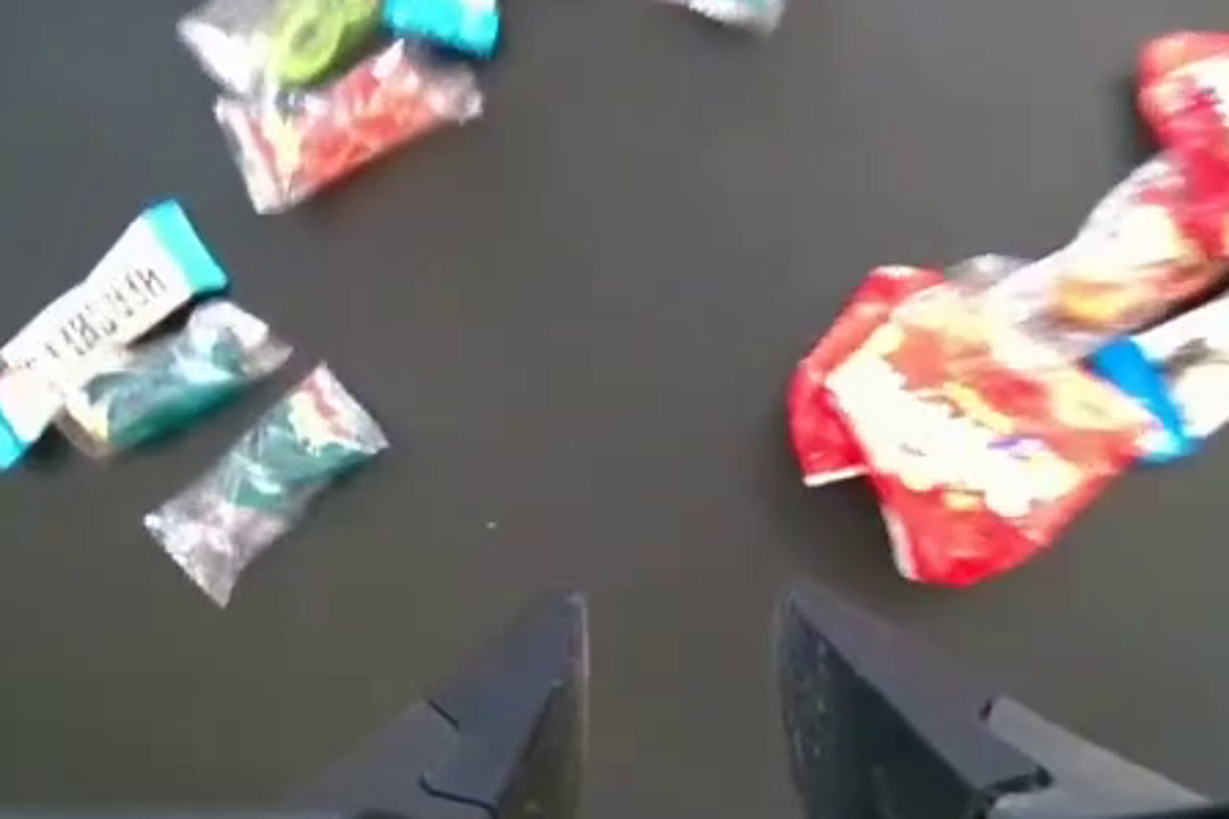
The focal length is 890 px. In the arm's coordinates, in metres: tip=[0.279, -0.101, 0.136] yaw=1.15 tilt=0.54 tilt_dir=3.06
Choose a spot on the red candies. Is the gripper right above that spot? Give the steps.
Red candies: at (1004, 424)
Going straight down, the gripper lands at: (745, 605)
Offset right in the picture ~ 0.067 m
Offset up in the picture ~ 0.045 m
Picture right, in the arm's axes = (cos(yaw), sin(yaw)) = (cos(1.15), sin(1.15)) = (0.408, 0.913)
Picture up, in the arm's axes = (-sin(yaw), cos(yaw)) = (-0.913, 0.408)
Move = offset right * picture right + offset up * picture up = 0.067 * (0.408, 0.913) + 0.045 * (-0.913, 0.408) = (-0.014, 0.080) m
Target = tip + move = (0.279, -0.101) + (-0.014, 0.080) = (0.265, -0.021) m
Length of the move = sqrt((-0.014)**2 + 0.080**2) = 0.081 m
Lined up (within 0.02 m)? 0.081 >= 0.02, so no
